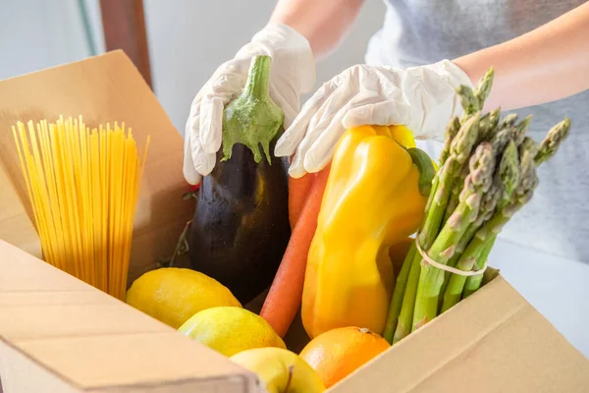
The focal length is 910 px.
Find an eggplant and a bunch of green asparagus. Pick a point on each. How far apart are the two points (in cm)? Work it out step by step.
Eggplant: pixel (243, 196), depth: about 83.7 cm
Bunch of green asparagus: pixel (468, 206), depth: about 66.8 cm
Difference in the image plane: about 17.5 cm
Depth difference = 83.7 - 66.8 = 16.9 cm
Total distance = sqrt(difference in the image plane^2 + depth difference^2) = sqrt(17.5^2 + 16.9^2) = 24.3 cm
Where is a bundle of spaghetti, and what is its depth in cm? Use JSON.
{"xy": [82, 196], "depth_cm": 81.3}
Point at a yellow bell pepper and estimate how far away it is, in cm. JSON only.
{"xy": [363, 228], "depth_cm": 74.6}
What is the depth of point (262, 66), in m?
0.819
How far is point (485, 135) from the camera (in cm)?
68.2
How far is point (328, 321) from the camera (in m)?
0.779
